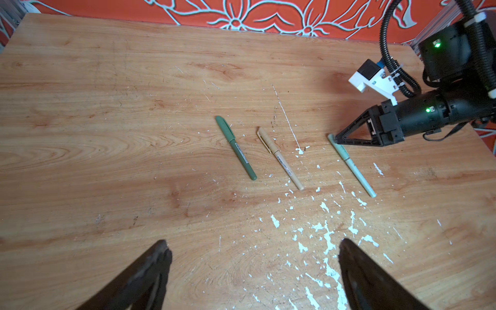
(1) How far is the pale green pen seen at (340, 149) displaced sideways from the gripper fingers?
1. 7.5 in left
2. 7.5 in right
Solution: 2.
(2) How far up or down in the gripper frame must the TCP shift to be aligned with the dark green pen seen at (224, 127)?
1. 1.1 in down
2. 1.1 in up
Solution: 1.
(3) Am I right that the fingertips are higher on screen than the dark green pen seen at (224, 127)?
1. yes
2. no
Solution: 2.
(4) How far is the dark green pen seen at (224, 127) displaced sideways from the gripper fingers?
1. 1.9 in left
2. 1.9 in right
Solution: 1.
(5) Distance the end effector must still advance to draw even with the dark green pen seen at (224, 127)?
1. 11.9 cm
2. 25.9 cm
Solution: 2.
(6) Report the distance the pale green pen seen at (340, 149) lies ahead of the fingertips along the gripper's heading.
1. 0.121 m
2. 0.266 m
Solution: 2.
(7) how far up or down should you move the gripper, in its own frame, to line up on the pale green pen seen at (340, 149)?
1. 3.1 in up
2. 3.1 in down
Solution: 2.
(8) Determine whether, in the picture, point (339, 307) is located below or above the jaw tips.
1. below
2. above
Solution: 1.
